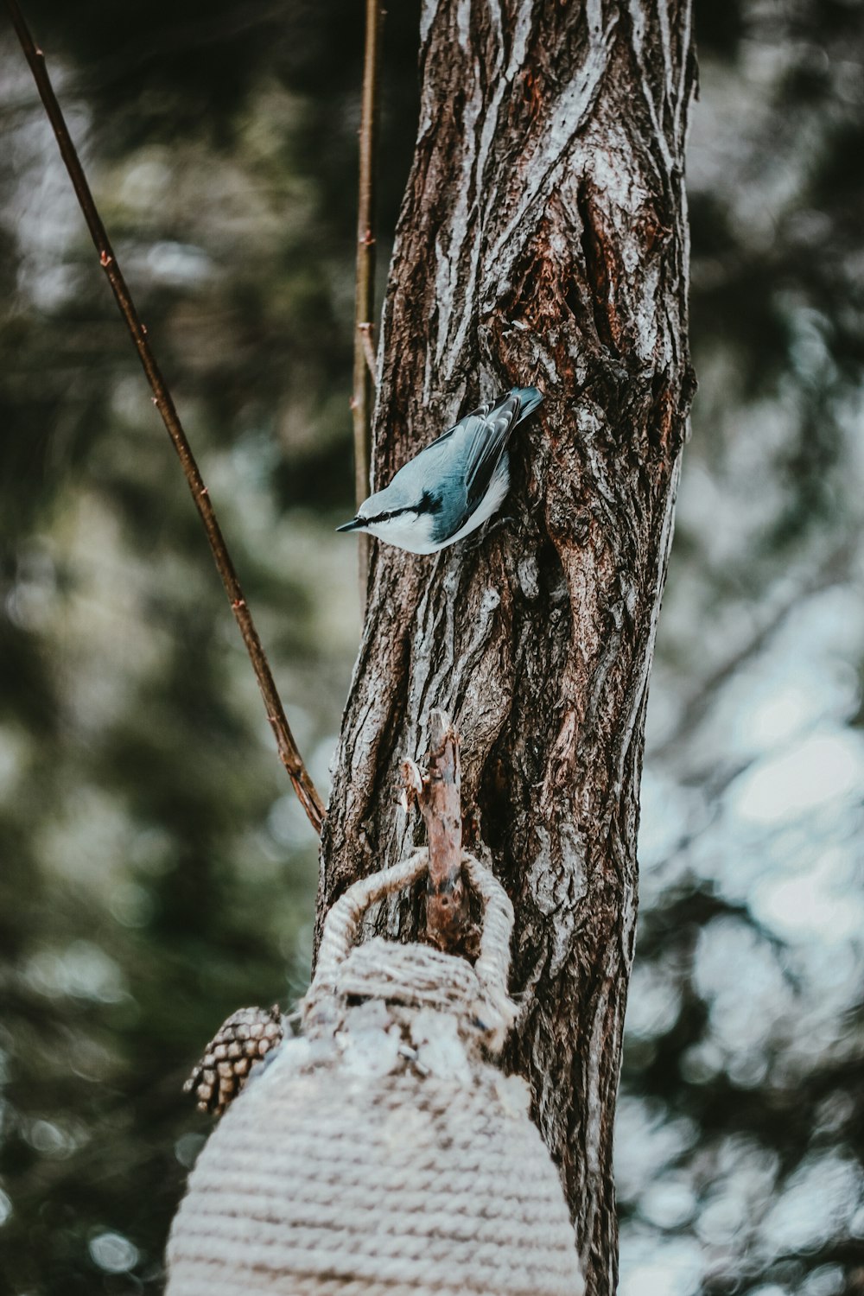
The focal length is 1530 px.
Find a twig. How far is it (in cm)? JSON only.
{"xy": [441, 832], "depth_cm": 70.6}
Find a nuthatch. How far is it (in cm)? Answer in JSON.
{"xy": [448, 481], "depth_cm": 86.5}
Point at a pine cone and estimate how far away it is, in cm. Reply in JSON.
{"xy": [233, 1057], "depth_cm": 72.3}
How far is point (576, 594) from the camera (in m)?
0.84
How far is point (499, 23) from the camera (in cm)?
105.7
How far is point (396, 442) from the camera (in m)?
0.96
